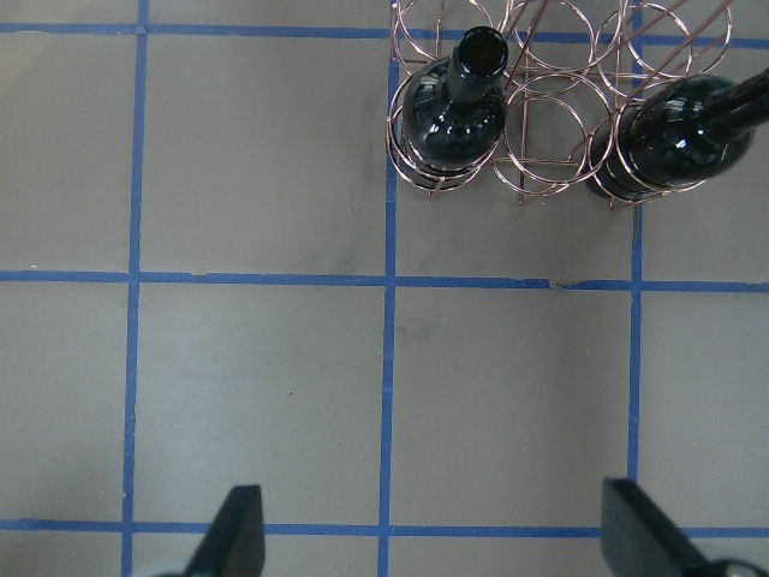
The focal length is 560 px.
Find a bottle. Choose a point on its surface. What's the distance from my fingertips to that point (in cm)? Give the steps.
Where the fingertips would meet: pixel (429, 493), depth: about 16.0 cm
Bottle: pixel (687, 135), depth: about 36.0 cm
Forward = object depth - fingertip depth = 36.0 - 16.0 = 20.0 cm
Right of the fingertips: about 18.2 cm
Down from the fingertips: about -15.7 cm
Straight-line distance = sqrt(forward^2 + right^2 + down^2) = sqrt(20.0^2 + 18.2^2 + (-15.7)^2) = 31.3 cm
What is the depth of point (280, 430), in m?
0.531
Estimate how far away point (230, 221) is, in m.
0.532
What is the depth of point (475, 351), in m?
0.534
